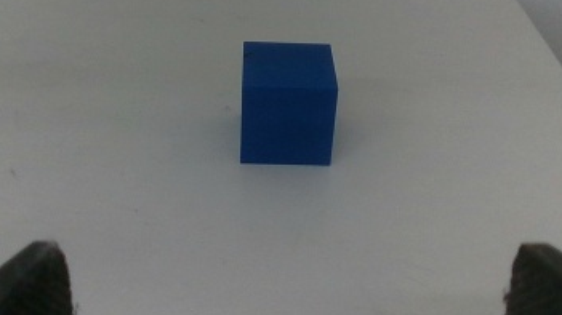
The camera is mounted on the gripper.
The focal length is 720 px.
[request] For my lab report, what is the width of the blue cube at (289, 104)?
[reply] 50mm
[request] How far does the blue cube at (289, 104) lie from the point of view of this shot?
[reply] 380mm
